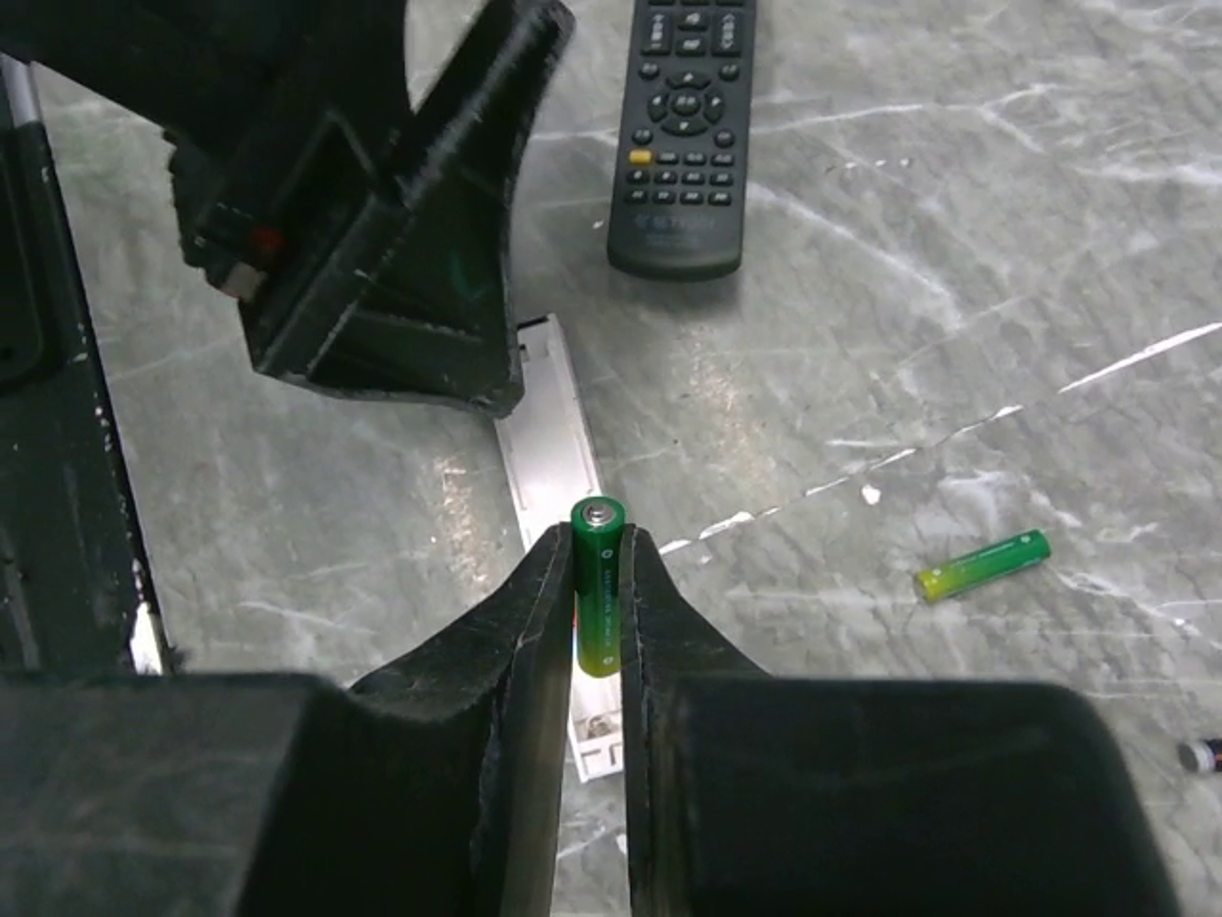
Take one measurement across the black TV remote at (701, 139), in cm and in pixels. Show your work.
Real size ≈ 4.5 cm
Endpoints: (622, 134), (747, 142)
Apparent size = √((747 - 622)² + (142 - 134)²) = 125 px
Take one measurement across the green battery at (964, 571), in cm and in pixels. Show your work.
Real size ≈ 4.4 cm
Endpoints: (919, 589), (1046, 542)
Apparent size = √((1046 - 919)² + (589 - 542)²) = 135 px
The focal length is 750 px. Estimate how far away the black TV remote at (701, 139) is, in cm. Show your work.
Depth = focal length × real size / apparent size = 750 × 4.5 / 125 = 27.0 cm
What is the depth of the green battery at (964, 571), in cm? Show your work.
Depth = focal length × real size / apparent size = 750 × 4.4 / 135 = 24.4 cm
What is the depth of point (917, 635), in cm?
24.9
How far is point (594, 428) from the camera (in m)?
0.27
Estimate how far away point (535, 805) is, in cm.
9.5
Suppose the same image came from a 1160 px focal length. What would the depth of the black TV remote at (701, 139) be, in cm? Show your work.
Depth = focal length × real size / apparent size = 1160 × 4.5 / 125 = 41.8 cm
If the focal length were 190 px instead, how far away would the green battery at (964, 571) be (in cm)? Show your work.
Depth = focal length × real size / apparent size = 190 × 4.4 / 135 = 6.2 cm
